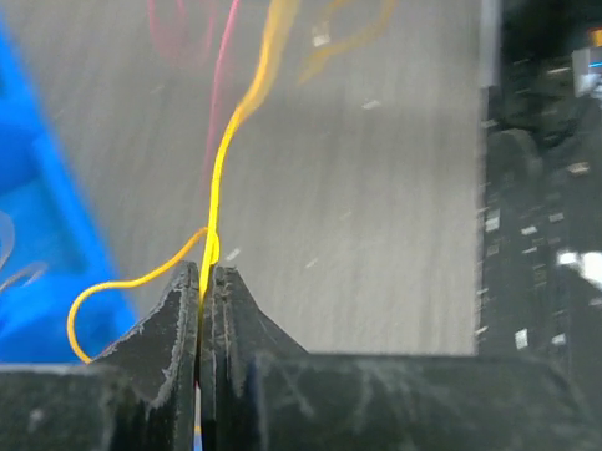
Q: In three-dimensional space, how far apart are the spot at (393, 35) and the spot at (338, 150)?
A: The distance is about 138mm.
Q: whats closer to the camera the spot at (393, 35) or the spot at (136, 146)
A: The spot at (136, 146), by the look of it.
Q: Tell me if the spot at (552, 19) is nearer to the camera than 200mm.
A: No
Q: Compare the depth of the spot at (469, 227) and the spot at (232, 285); which is closer to the camera?
A: The spot at (232, 285) is the nearer one.
Q: Need depth of the spot at (338, 150) from the camera.
A: Looks like 472mm.
Q: depth from camera for the spot at (4, 320)
A: Close to 283mm.
Q: The spot at (232, 285) is how far from the spot at (469, 227)?
A: roughly 367mm
